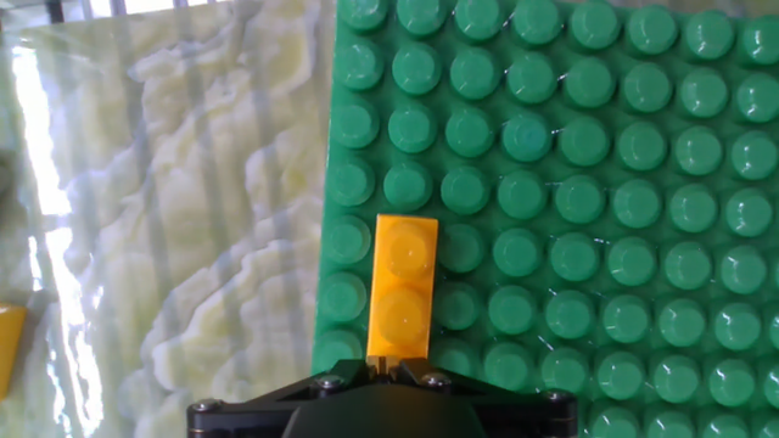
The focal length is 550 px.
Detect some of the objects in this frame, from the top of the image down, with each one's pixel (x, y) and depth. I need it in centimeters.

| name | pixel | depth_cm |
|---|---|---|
| green toy brick baseplate | [600, 180] | 30.5 |
| orange toy brick | [405, 247] | 26.5 |
| orange toy brick | [11, 318] | 34.3 |

